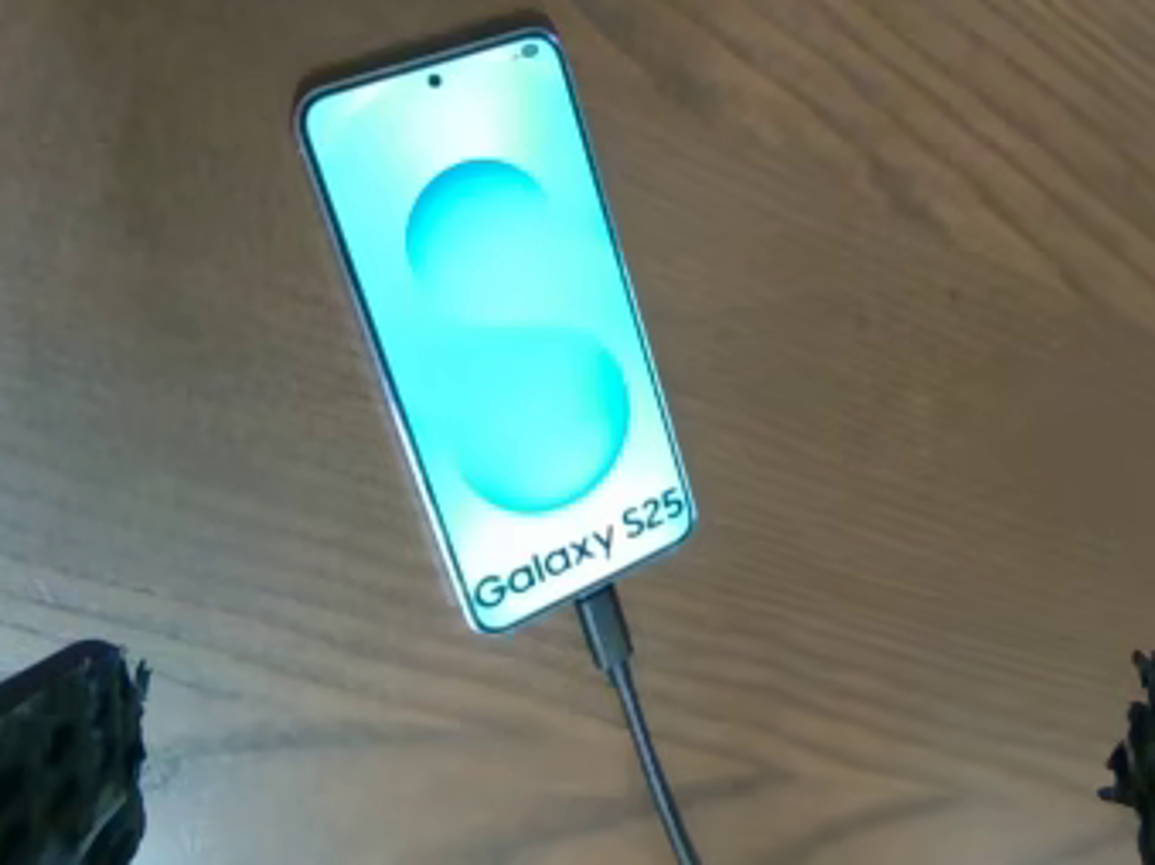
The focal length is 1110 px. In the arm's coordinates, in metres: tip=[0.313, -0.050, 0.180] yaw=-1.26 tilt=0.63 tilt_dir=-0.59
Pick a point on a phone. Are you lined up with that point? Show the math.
Phone: pixel (444, 144)
Spot straight below the gripper: (233, 405)
Gap right in the picture ≈ 0.048 m
Gap up in the picture ≈ 0.062 m
Picture right, in the arm's axes = (cos(yaw), sin(yaw)) = (cos(-1.26), sin(-1.26)) = (0.306, -0.952)
Picture up, in the arm's axes = (-sin(yaw), cos(yaw)) = (0.952, 0.306)
Move = gap right × picture right + gap up × picture up = 0.048 × (0.306, -0.952) + 0.062 × (0.952, 0.306) = (0.074, -0.027) m
New position = tip + move = (0.313, -0.050) + (0.074, -0.027) = (0.387, -0.077) m
Distance to move = √(0.074² + (-0.027)²) = 0.079 m
Lined up (within 0.02 m)? 0.079 ≥ 0.02, so no
